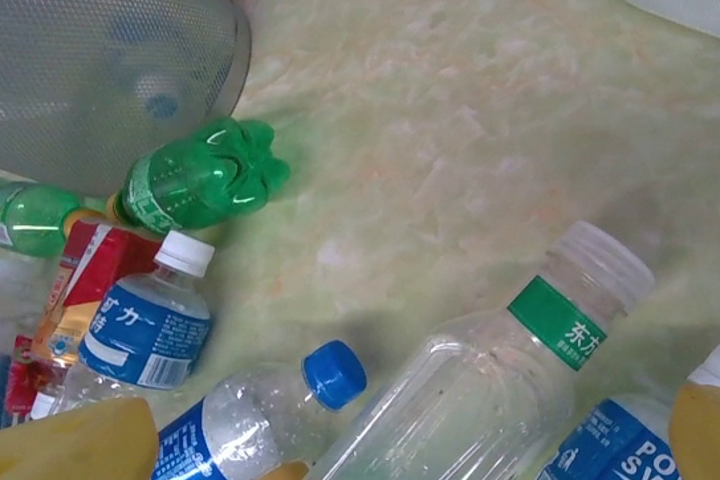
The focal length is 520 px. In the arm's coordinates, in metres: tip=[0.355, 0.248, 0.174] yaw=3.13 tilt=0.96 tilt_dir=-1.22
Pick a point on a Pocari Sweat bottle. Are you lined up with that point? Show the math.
Pocari Sweat bottle: pixel (611, 479)
Going straight down, the gripper lands at: (560, 435)
Gap right in the picture: about 0.018 m
Gap up in the picture: about -0.014 m
Picture right, in the arm's axes = (cos(yaw), sin(yaw)) = (cos(3.13), sin(3.13)) = (-1.000, 0.012)
Picture up, in the arm's axes = (-sin(yaw), cos(yaw)) = (-0.012, -1.000)
Move = gap right * picture right + gap up * picture up = 0.018 * (-1.000, 0.012) + (-0.014) * (-0.012, -1.000) = (-0.018, 0.014) m
New position = tip + move = (0.355, 0.248) + (-0.018, 0.014) = (0.337, 0.262) m
Distance to move = sqrt((-0.018)^2 + 0.014^2) = 0.023 m
Lined up (within 0.02 m)? 0.023 >= 0.02, so no
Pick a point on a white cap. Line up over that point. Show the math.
White cap: pixel (187, 255)
Going straight down, the gripper lands at: (560, 435)
Gap right in the picture: about -0.202 m
Gap up in the picture: about 0.106 m
Picture right, in the arm's axes = (cos(yaw), sin(yaw)) = (cos(3.13), sin(3.13)) = (-1.000, 0.012)
Picture up, in the arm's axes = (-sin(yaw), cos(yaw)) = (-0.012, -1.000)
Move = gap right * picture right + gap up * picture up = -0.202 * (-1.000, 0.012) + 0.106 * (-0.012, -1.000) = (0.201, -0.108) m
New position = tip + move = (0.355, 0.248) + (0.201, -0.108) = (0.556, 0.140) m
Distance to move = sqrt(0.201^2 + (-0.108)^2) = 0.228 m
Already lined up (within 0.02 m)? 0.228 >= 0.02, so no
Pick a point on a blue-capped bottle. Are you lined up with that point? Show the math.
Blue-capped bottle: pixel (263, 419)
Going straight down, the gripper lands at: (560, 435)
Gap right in the picture: about -0.135 m
Gap up in the picture: about 0.011 m
Picture right, in the arm's axes = (cos(yaw), sin(yaw)) = (cos(3.13), sin(3.13)) = (-1.000, 0.012)
Picture up, in the arm's axes = (-sin(yaw), cos(yaw)) = (-0.012, -1.000)
Move = gap right * picture right + gap up * picture up = -0.135 * (-1.000, 0.012) + 0.011 * (-0.012, -1.000) = (0.135, -0.013) m
New position = tip + move = (0.355, 0.248) + (0.135, -0.013) = (0.490, 0.235) m
Distance to move = sqrt(0.135^2 + (-0.013)^2) = 0.136 m
Lined up (within 0.02 m)? 0.136 >= 0.02, so no
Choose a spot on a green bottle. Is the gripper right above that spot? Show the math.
Green bottle: pixel (214, 175)
Going straight down, the gripper lands at: (560, 435)
Gap right in the picture: about -0.176 m
Gap up in the picture: about 0.147 m
Picture right, in the arm's axes = (cos(yaw), sin(yaw)) = (cos(3.13), sin(3.13)) = (-1.000, 0.012)
Picture up, in the arm's axes = (-sin(yaw), cos(yaw)) = (-0.012, -1.000)
Move = gap right * picture right + gap up * picture up = -0.176 * (-1.000, 0.012) + 0.147 * (-0.012, -1.000) = (0.174, -0.149) m
New position = tip + move = (0.355, 0.248) + (0.174, -0.149) = (0.529, 0.099) m
Distance to move = sqrt(0.174^2 + (-0.149)^2) = 0.229 m
Lined up (within 0.02 m)? 0.229 >= 0.02, so no
